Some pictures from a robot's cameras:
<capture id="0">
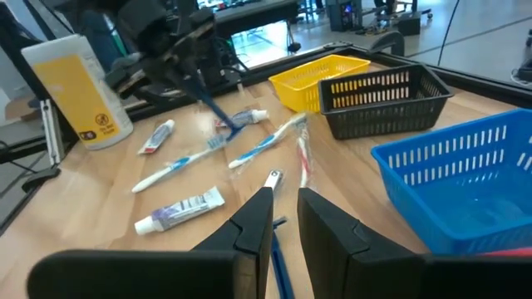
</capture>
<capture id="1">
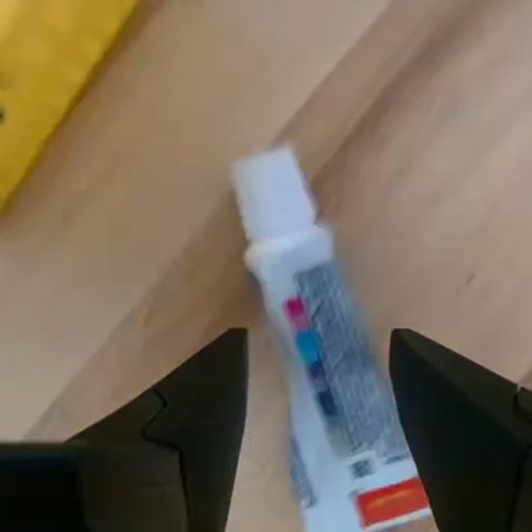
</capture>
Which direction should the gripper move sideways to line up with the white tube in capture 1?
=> Right.
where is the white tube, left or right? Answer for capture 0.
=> Left.
